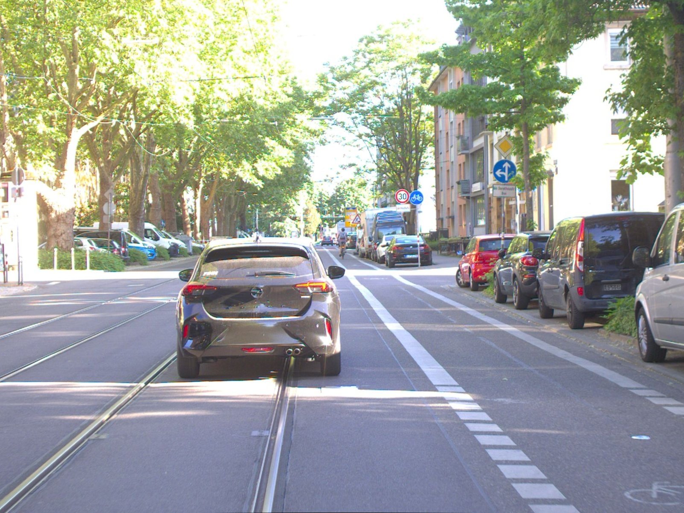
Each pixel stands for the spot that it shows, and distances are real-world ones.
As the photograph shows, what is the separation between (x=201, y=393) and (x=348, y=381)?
5.38ft

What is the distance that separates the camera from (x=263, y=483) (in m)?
8.91

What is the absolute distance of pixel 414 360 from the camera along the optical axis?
17.3m

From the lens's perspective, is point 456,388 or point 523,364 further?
point 523,364

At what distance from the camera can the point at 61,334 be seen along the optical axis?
22.3 m

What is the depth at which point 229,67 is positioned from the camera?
65797 millimetres

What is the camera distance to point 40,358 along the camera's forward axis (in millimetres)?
18074

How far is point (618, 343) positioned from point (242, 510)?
12.9 m

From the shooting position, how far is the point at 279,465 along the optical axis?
9674 millimetres

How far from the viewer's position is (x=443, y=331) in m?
22.6

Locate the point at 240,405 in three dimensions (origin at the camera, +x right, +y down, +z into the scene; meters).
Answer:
(-0.88, 1.28, 12.71)

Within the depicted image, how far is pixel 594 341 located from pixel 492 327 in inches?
120

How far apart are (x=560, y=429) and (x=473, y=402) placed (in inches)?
70.8

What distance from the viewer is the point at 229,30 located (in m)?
59.9

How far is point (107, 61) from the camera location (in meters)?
65.8

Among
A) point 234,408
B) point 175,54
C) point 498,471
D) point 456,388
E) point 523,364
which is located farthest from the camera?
point 175,54

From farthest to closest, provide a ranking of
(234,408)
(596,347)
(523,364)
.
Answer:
(596,347), (523,364), (234,408)

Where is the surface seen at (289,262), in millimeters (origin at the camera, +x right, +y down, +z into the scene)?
(-528, 61, 14584)

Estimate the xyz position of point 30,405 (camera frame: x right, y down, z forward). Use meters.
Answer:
(-2.75, 1.31, 12.93)

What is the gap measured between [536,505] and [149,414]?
4791mm

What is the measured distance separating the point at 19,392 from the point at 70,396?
0.68 meters

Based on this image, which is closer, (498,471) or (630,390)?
(498,471)

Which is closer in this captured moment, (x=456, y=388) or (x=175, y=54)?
(x=456, y=388)
